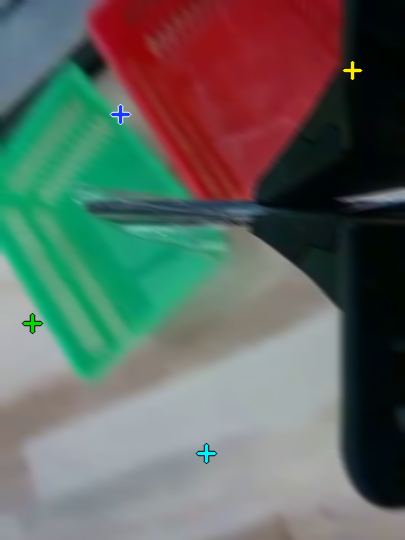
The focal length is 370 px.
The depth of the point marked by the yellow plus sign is 0.03 metres.
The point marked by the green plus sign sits 0.29 metres from the camera.
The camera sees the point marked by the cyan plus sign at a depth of 0.24 metres.
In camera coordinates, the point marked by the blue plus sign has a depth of 0.26 metres.
